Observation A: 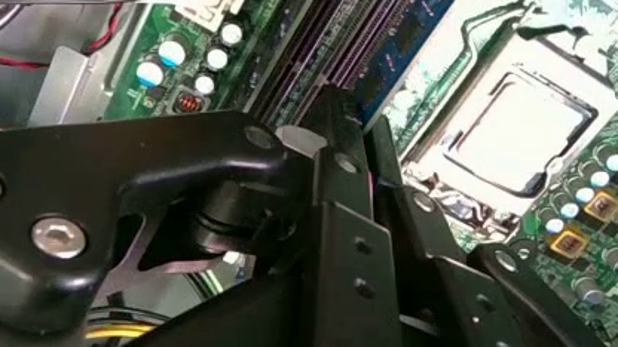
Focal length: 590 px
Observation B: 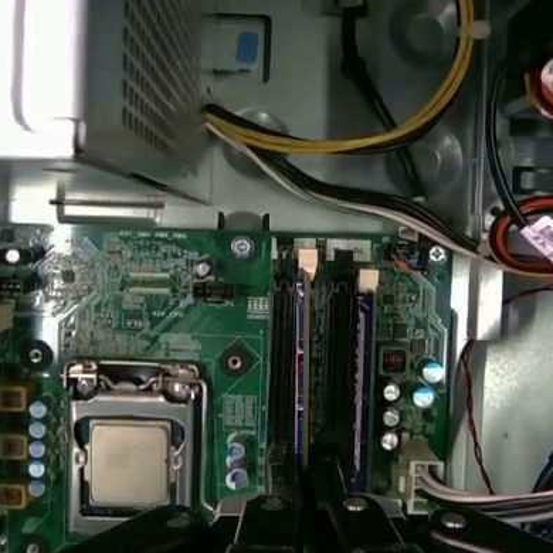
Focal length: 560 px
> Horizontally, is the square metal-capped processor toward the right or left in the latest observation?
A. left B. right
A
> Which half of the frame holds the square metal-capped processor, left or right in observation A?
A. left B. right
B
